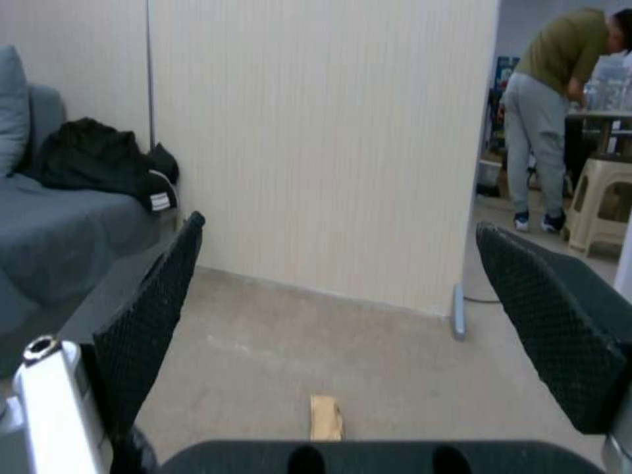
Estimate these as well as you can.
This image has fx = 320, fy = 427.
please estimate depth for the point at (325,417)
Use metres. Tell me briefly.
The point at (325,417) sits 0.71 m from the camera.
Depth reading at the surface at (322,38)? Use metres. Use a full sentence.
Seen from the camera, the surface at (322,38) lies at a depth of 1.14 m.
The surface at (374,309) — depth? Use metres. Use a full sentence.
Measured from the camera, the surface at (374,309) is 1.25 m away.
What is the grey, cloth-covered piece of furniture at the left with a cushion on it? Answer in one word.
Sofa
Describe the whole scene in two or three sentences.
Two black textured gripper jaws reach in from the sides above a plain beige-grey floor, where a small tan object lies near the bottom. A cream-coloured partition stands in the middle, with a grey sofa holding a dark piece of clothing on the left. On the right, beyond the partition, a person leans over a table beside a plastic stool.
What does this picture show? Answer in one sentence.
A gripper's dark jaws frame a view of a room with a pale partition, a grey sofa and a person bending over in the background.
